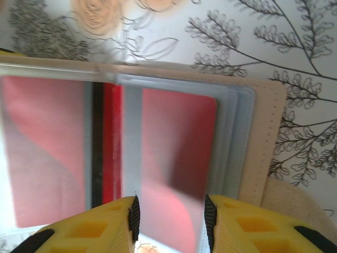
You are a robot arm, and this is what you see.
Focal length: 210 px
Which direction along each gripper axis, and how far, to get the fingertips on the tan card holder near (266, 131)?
4.1 centimetres to the right, then 3.2 centimetres up, then 1.0 centimetres forward.
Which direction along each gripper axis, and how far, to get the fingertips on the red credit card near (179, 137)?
0.3 centimetres to the right, then 2.7 centimetres up, then 1.5 centimetres forward.
